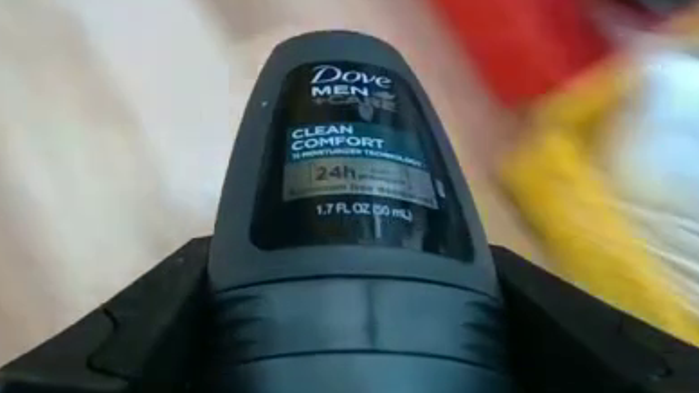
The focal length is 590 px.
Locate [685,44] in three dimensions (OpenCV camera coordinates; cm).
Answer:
(12.1, -5.6, 22.3)

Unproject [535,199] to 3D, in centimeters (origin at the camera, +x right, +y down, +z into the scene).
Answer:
(7.3, 0.1, 24.1)

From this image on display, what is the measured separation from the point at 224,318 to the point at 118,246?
140 millimetres

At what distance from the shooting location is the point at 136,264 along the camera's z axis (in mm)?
204

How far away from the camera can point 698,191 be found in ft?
0.674

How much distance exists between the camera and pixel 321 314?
7.5 centimetres

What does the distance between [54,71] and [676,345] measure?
0.694 feet

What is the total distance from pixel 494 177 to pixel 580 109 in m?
0.057

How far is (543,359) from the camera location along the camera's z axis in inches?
3.15

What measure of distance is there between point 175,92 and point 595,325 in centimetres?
18.3

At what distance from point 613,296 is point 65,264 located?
20.0 centimetres

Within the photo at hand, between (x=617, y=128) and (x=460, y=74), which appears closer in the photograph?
(x=617, y=128)

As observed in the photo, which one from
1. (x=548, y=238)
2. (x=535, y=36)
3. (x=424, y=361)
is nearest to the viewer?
(x=424, y=361)

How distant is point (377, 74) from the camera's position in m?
0.105

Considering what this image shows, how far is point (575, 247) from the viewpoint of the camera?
236 millimetres

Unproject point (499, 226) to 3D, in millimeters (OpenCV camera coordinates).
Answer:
(61, 12, 251)

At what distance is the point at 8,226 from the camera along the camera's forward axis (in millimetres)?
194

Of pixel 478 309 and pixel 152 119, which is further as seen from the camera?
pixel 152 119

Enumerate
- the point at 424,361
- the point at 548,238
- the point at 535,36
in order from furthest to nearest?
the point at 548,238, the point at 535,36, the point at 424,361

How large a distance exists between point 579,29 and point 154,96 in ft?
0.640

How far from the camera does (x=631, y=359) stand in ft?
0.224

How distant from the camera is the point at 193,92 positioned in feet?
0.734

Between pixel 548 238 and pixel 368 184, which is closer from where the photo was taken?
pixel 368 184
